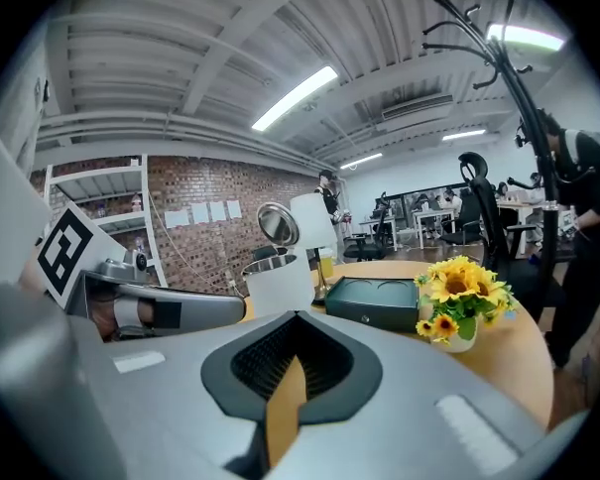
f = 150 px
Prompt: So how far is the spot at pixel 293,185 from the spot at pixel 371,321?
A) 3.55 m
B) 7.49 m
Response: A) 3.55 m

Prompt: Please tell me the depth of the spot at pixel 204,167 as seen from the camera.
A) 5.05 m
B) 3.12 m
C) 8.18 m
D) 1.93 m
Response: D) 1.93 m

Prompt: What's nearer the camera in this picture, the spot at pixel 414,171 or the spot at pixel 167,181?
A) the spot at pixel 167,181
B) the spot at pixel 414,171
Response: A) the spot at pixel 167,181

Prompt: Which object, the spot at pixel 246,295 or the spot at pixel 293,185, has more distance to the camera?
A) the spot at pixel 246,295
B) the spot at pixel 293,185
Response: B) the spot at pixel 293,185

